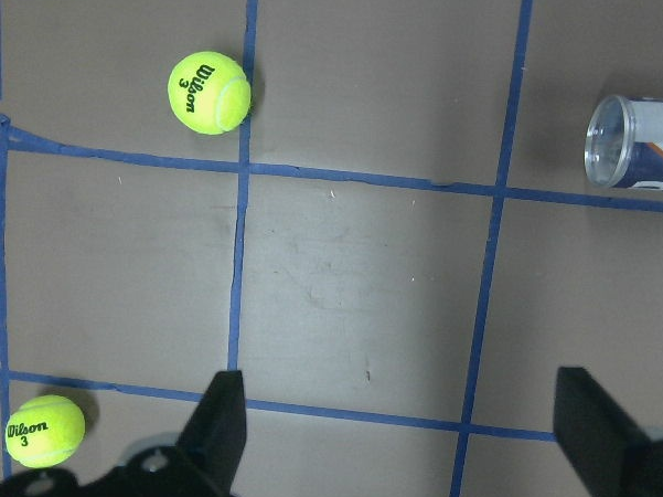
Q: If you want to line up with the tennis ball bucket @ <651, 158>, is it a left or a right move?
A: Looks like right.
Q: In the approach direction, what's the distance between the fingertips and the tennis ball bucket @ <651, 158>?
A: Approximately 256 millimeters.
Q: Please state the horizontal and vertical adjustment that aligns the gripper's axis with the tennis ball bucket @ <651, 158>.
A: You'd move 203 millimeters to the right and 61 millimeters up.
